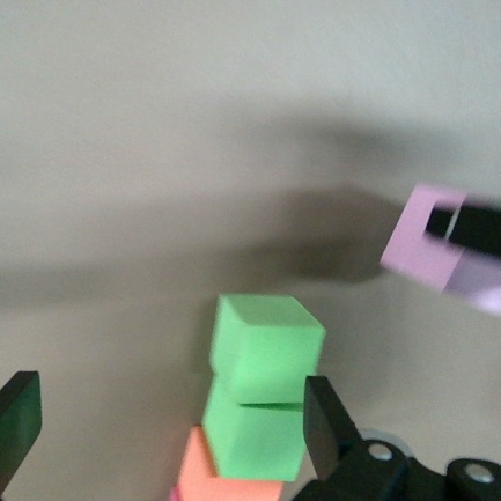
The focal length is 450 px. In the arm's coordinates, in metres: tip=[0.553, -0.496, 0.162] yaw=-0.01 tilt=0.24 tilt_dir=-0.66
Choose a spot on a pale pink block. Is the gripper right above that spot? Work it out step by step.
Pale pink block: at (414, 255)
Where the gripper would land: (142, 261)
Error right in the picture ≈ 0.176 m
Error up in the picture ≈ 0.010 m
Picture right, in the arm's axes = (cos(yaw), sin(yaw)) = (cos(-0.01), sin(-0.01)) = (1.000, -0.010)
Picture up, in the arm's axes = (-sin(yaw), cos(yaw)) = (0.010, 1.000)
Move = error right × picture right + error up × picture up = 0.176 × (1.000, -0.010) + 0.010 × (0.010, 1.000) = (0.176, 0.008) m
Goal = tip + move = (0.553, -0.496) + (0.176, 0.008) = (0.729, -0.488) m
Distance to move = √(0.176² + 0.008²) = 0.176 m
Lined up (within 0.02 m)? 0.176 ≥ 0.02, so no
